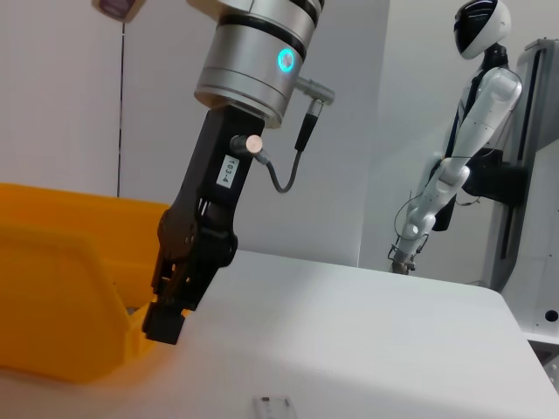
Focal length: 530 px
which farther the yellow trash can @ x=51, y=297 vs the surface at x=457, y=298	surface at x=457, y=298
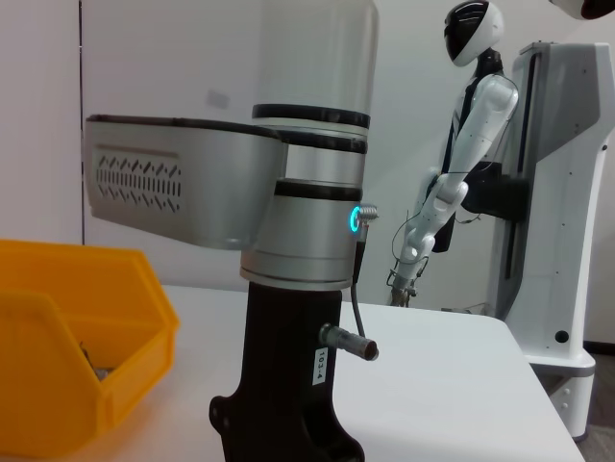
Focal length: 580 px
which farther the surface at x=477, y=280 vs the surface at x=503, y=208	surface at x=477, y=280
